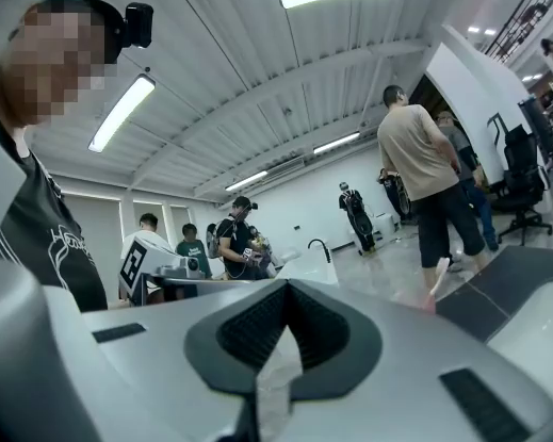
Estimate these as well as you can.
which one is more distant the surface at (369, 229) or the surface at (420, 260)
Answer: The surface at (369, 229).
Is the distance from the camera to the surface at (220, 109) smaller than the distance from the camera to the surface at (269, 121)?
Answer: Yes.
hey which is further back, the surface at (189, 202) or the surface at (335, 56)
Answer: The surface at (189, 202).
